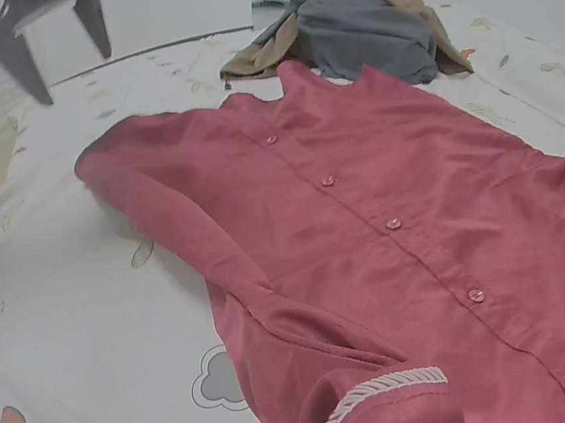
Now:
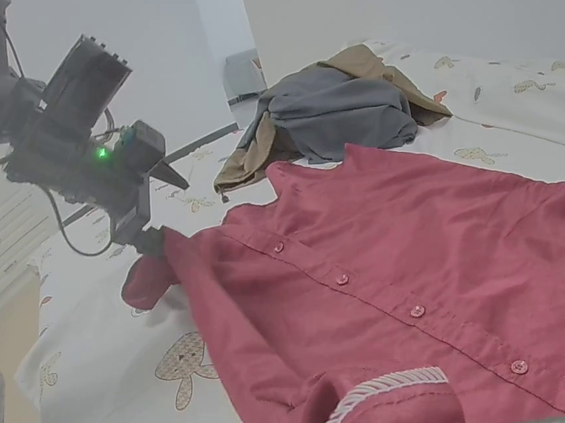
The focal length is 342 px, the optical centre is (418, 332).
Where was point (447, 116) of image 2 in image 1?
[469, 72]
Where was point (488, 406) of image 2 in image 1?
[440, 318]
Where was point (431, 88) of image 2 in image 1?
[461, 42]
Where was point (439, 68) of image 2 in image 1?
[475, 26]
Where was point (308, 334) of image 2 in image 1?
[282, 221]
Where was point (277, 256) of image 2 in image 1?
[268, 147]
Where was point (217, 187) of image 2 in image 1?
[223, 74]
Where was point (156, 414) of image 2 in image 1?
[111, 266]
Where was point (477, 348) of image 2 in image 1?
[442, 268]
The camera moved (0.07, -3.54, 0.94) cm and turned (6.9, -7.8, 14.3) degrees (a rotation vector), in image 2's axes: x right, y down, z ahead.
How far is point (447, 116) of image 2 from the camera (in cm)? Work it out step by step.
Match in image 1: (469, 72)
Lens distortion: too large to triangulate
Depth by eye ≈ 67.4 cm
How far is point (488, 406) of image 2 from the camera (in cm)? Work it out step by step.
Match in image 1: (440, 318)
Lens distortion: small
With the camera's turn undone = (440, 318) rotated by (-6.9, 7.8, -14.3) degrees = (488, 348)
Disparity in y = 348 - 406 = -58 px
Pixels from centre = 348 - 332 = 16 px
Depth = (focal length · move down - pixels from centre · move ahead) / disparity = (342 · (-3.54) - 16 · 0.94) / (-58) = (-1210.68 - 15.04) / (-58) = -1225.72 / (-58) = 21.1 cm
